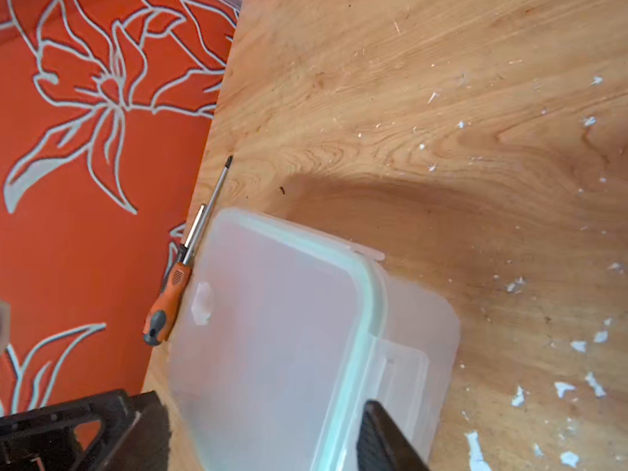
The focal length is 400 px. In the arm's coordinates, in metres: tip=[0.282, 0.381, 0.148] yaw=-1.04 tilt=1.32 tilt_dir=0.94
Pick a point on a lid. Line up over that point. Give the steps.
Lid: at (282, 306)
Spot straight below the gripper: (556, 458)
Error right in the image ≈ -0.075 m
Error up in the image ≈ 0.066 m
Image right, in the arm's axes = (cos(yaw), sin(yaw)) = (cos(-1.04), sin(-1.04)) = (0.506, -0.862)
Image up, in the arm's axes = (-sin(yaw), cos(yaw)) = (0.862, 0.506)
Move = error right × image right + error up × image up = -0.075 × (0.506, -0.862) + 0.066 × (0.862, 0.506) = (0.019, 0.098) m
New position = tip + move = (0.282, 0.381) + (0.019, 0.098) = (0.301, 0.479) m
Length of the move = √(0.019² + 0.098²) = 0.100 m
Lined up to begin with (within 0.02 m)? 0.100 ≥ 0.02, so no
